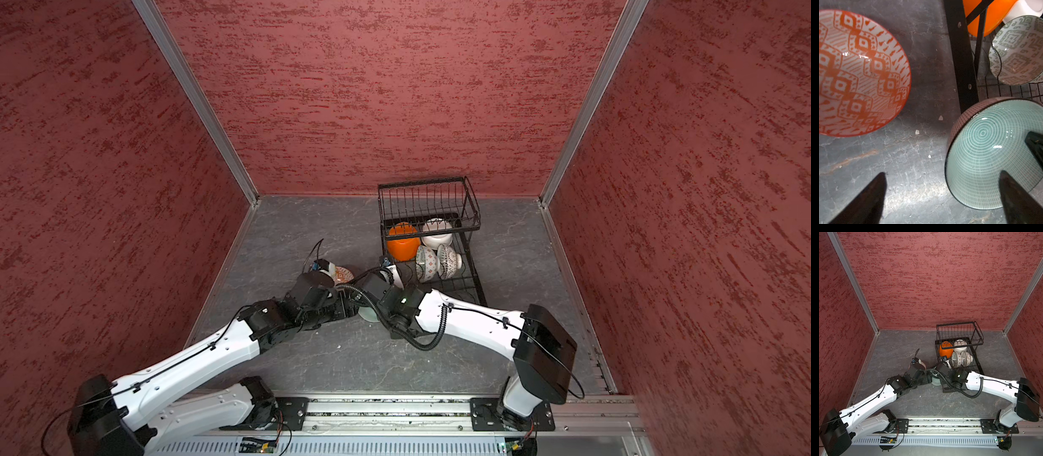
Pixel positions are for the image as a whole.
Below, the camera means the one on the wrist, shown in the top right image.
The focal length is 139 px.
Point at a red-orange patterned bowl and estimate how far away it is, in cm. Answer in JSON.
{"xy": [836, 72], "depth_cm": 16.5}
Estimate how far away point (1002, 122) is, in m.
0.161
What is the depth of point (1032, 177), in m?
0.151
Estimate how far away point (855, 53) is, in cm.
17.3
